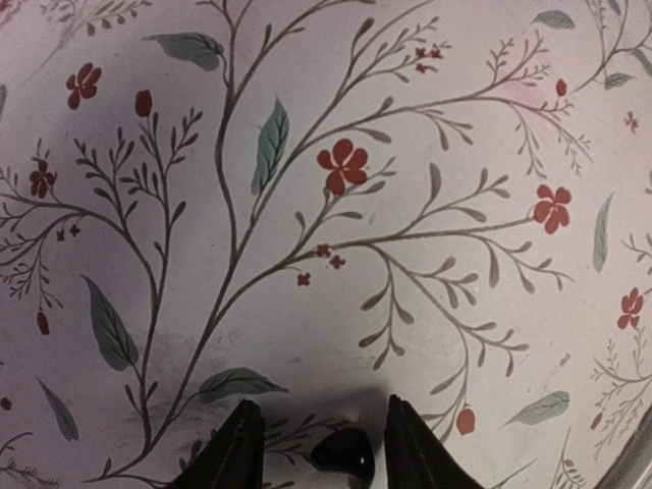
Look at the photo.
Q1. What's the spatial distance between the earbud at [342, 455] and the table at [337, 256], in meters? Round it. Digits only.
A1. 0.06

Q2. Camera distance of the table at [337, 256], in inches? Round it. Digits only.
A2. 4

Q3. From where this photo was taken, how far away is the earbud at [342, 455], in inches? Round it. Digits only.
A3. 4

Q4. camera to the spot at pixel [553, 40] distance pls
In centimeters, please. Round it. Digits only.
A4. 10

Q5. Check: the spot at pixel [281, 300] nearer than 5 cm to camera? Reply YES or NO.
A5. NO

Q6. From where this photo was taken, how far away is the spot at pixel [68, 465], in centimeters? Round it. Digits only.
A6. 9

